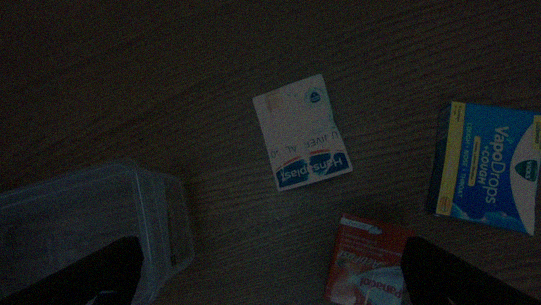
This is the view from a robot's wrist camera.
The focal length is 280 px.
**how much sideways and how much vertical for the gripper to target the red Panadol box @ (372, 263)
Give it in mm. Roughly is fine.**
99 right, 134 down

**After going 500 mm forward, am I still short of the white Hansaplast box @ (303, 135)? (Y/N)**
N.

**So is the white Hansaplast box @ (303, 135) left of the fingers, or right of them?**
right

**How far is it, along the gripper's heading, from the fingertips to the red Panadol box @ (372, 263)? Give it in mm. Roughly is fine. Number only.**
122

